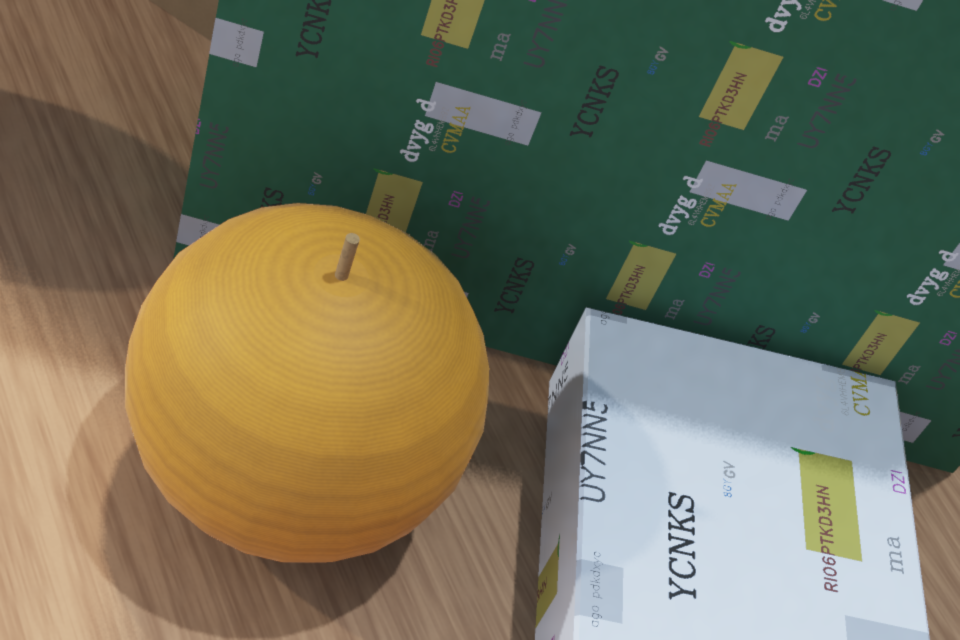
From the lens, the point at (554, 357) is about 14.3 inches away.
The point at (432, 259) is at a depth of 11.7 inches.
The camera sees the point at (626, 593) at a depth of 11.7 inches.
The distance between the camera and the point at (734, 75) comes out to 11.7 inches.
